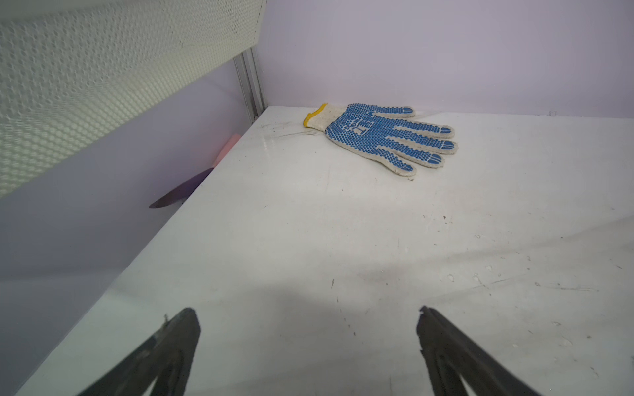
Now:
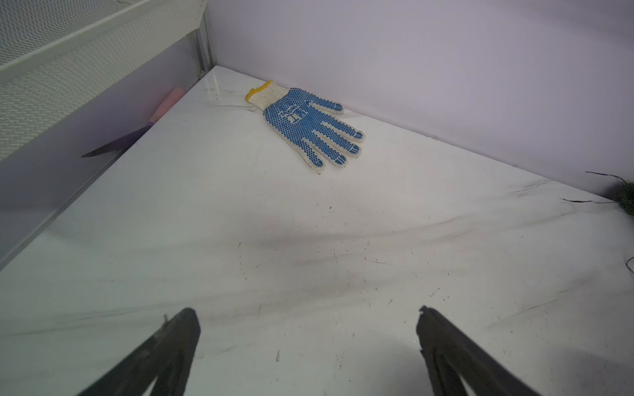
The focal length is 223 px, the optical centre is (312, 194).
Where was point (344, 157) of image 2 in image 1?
[438, 156]
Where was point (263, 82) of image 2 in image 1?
[317, 107]
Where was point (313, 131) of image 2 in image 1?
[387, 137]
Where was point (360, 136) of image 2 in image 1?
[447, 130]
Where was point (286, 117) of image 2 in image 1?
[352, 130]
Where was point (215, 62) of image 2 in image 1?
[267, 105]
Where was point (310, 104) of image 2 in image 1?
[374, 114]
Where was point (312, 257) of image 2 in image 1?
[446, 291]
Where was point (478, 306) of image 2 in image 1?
out of view
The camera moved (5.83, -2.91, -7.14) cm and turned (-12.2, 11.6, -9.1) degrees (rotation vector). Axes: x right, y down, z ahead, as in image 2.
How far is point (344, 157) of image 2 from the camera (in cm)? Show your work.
Same point in image 1: (438, 156)
Lens distortion: small
With the camera's turn undone = (438, 156) rotated by (12.2, -11.6, 9.1) degrees = (396, 127)
Shift in x = 396 - 344 = 52 px
Pixels from centre = 396 - 312 = 84 px
Depth = (focal length * move right - pixels from centre * move ahead) / shift = (223 * 5.83 - 84 * (-7.14)) / 52 = (1300.09 - (-599.76)) / 52 = 1899.85 / 52 = 36.5 cm
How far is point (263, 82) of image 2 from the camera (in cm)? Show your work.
Same point in image 1: (317, 107)
Lens distortion: small, but non-square pixels can throw off triangulation
Depth by eye ≈ 44.4 cm
